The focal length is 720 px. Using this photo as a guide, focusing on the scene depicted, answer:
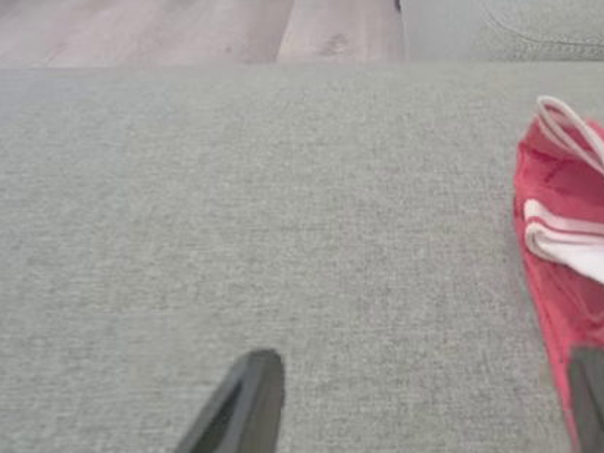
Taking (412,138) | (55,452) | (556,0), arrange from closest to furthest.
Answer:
(55,452) < (412,138) < (556,0)

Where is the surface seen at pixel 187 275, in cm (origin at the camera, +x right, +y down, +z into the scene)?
(-3.3, 1.5, 22.2)

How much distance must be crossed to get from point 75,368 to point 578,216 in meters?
0.138

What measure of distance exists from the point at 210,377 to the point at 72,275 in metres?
0.066

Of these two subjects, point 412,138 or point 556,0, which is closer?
point 412,138

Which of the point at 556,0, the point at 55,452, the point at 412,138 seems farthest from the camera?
the point at 556,0

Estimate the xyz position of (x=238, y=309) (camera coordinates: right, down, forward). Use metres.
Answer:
(-0.017, 0.024, 0.206)

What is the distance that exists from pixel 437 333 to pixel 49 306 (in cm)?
11.0

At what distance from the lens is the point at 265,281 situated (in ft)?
0.707

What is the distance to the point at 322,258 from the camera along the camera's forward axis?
0.223 metres

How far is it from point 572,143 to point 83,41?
1.558 meters

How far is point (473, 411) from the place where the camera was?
0.166 m

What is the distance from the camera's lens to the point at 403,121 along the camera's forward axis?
305 millimetres

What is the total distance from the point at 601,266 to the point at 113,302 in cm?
13.5

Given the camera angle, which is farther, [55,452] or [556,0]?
[556,0]

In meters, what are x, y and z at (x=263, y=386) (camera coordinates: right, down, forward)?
(-0.005, 0.022, 0.099)

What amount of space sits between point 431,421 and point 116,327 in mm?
92

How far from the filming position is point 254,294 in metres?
0.211

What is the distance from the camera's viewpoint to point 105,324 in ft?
0.678

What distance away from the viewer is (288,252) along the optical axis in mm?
226

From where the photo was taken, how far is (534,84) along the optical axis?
0.338m

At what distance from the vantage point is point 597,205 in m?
0.188
